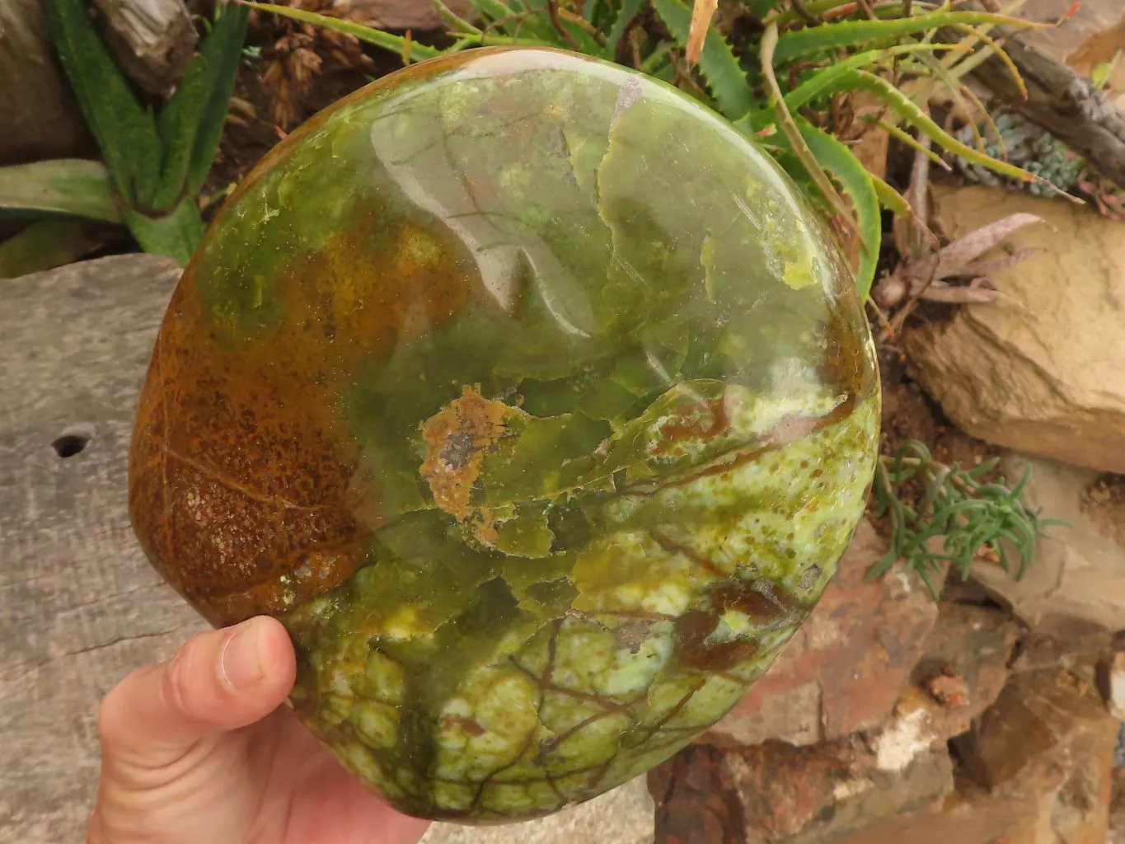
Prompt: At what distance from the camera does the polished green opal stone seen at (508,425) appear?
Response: 32.2 centimeters.

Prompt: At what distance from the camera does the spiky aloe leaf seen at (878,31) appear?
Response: 48.4 centimeters.

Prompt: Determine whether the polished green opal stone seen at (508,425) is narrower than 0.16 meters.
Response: No.

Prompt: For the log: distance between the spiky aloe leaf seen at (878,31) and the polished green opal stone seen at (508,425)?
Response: 27.4 centimeters.

